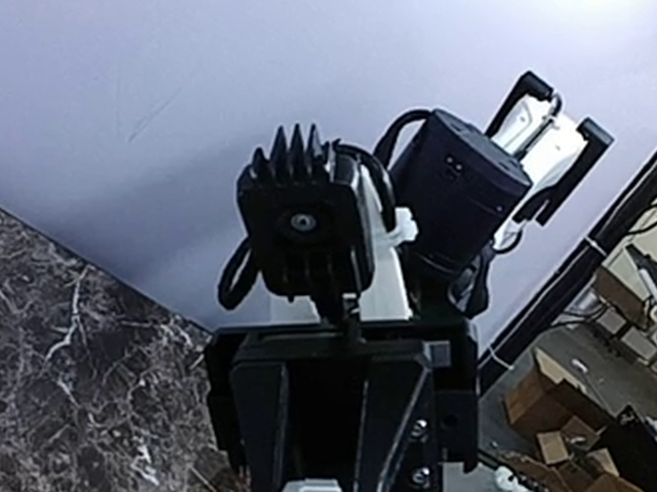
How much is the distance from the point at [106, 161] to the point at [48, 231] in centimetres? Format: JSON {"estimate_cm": 12.1}
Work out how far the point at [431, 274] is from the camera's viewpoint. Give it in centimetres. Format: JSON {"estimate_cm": 30.0}
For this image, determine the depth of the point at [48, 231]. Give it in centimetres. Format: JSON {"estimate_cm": 81.4}
